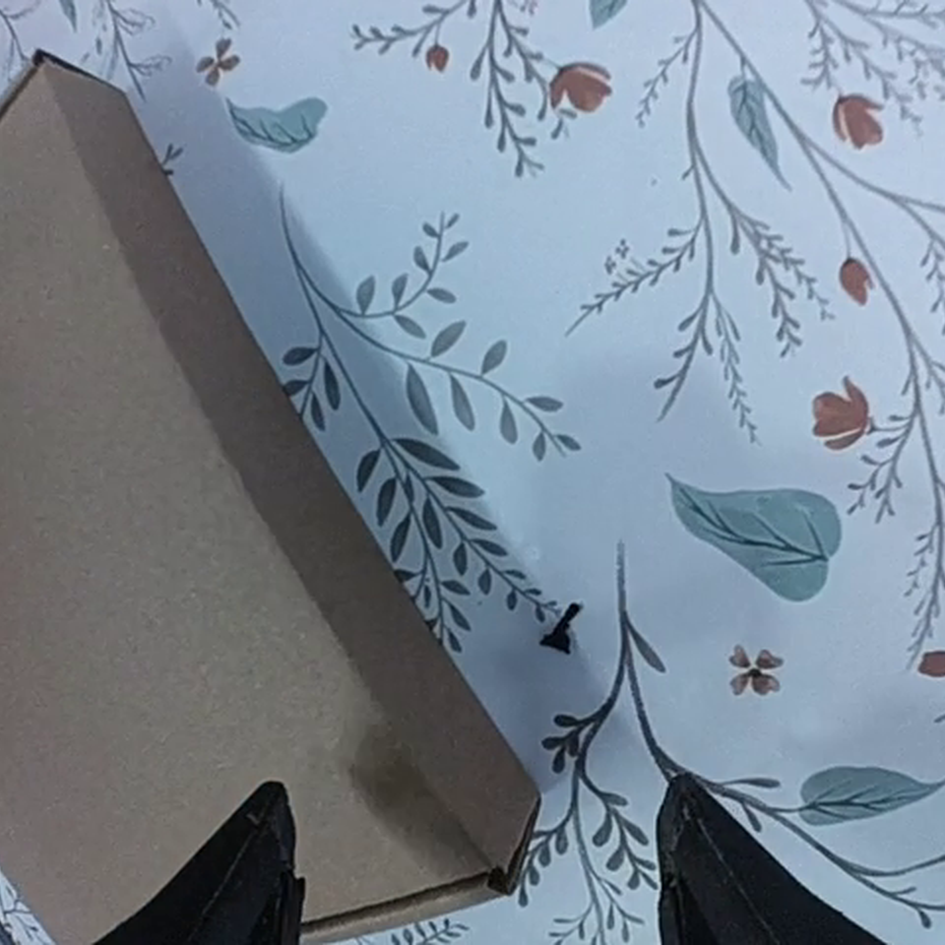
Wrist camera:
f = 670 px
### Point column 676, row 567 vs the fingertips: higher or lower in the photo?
Higher.

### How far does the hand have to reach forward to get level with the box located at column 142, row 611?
Roughly 1.1 in.

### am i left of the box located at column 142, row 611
No.

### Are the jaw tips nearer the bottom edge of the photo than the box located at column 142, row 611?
Yes.

